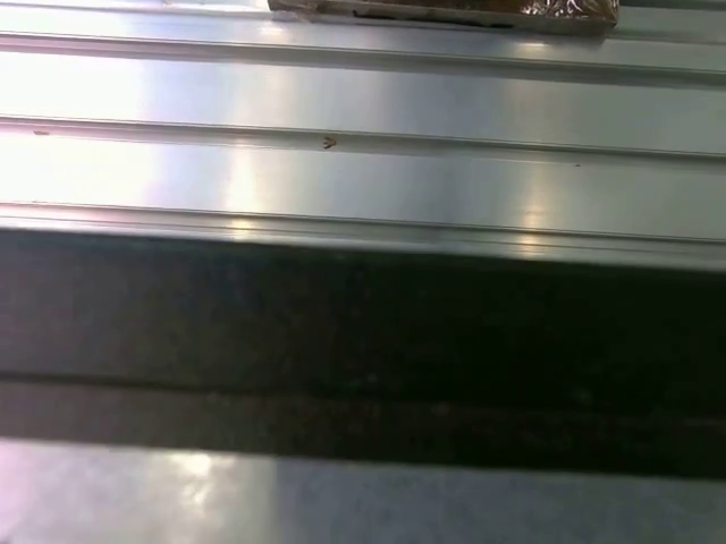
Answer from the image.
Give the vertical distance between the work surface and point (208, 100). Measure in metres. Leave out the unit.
0.000
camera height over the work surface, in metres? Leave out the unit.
0.200
